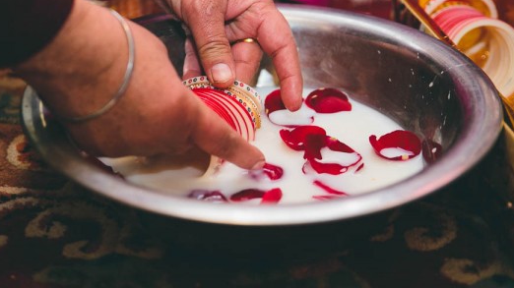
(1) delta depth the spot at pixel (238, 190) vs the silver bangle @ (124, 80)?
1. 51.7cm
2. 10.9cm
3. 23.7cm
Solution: 2
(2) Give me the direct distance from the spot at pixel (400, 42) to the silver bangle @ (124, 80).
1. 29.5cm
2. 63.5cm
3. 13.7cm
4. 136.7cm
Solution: 1
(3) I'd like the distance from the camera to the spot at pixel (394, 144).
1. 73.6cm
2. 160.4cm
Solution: 1
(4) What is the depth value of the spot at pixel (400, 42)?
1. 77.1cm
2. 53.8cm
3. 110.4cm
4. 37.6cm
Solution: 1
